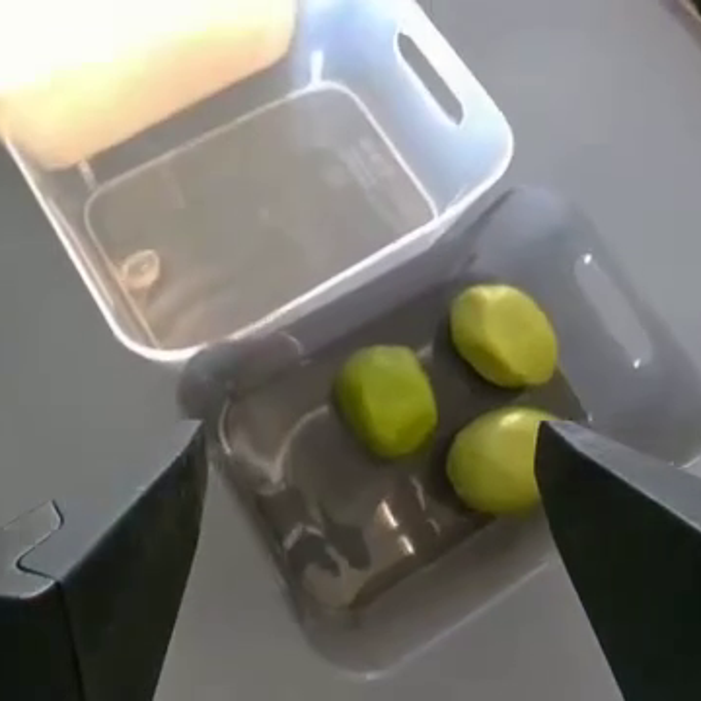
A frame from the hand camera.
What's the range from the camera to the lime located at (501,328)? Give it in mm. 308 millimetres
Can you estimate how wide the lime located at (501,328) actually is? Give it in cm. 4.9 centimetres
